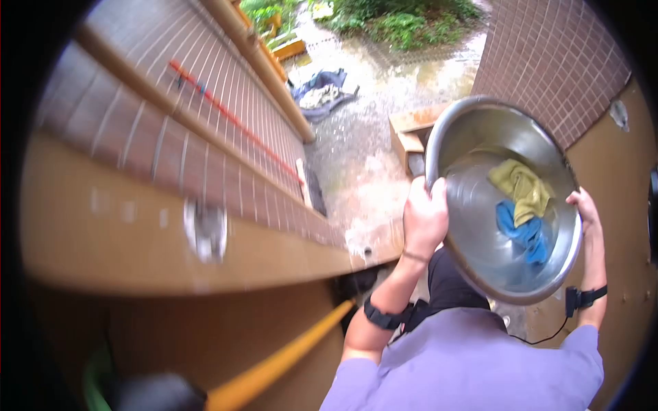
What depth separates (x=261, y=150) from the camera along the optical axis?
919 millimetres

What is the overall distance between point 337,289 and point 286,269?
1.003 m

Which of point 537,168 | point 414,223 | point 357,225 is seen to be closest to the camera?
point 414,223

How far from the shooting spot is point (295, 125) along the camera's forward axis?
5.010 feet

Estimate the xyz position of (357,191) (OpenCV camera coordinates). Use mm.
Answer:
(115, -191, 1589)

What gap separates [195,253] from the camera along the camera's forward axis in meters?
0.235

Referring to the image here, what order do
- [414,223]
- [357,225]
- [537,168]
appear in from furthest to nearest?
1. [357,225]
2. [537,168]
3. [414,223]

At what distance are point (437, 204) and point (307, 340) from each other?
53.1 centimetres

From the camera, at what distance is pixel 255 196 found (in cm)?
43.5

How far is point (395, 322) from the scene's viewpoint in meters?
0.306

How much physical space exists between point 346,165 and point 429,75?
147.6 centimetres

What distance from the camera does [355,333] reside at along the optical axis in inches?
12.94

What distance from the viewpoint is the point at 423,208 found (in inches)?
11.07

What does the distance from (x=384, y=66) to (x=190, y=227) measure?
2.509 meters

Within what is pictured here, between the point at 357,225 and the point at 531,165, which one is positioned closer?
the point at 531,165

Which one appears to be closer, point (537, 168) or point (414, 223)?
point (414, 223)

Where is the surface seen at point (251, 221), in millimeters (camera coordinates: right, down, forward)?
(-183, 9, 400)

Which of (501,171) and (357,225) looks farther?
(357,225)

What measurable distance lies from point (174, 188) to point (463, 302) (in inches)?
27.19

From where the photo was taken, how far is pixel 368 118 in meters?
1.735

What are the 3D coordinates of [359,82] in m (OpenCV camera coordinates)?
(0.175, -1.417, 1.898)

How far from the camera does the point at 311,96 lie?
1857mm

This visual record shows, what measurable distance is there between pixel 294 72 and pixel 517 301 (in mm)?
2974
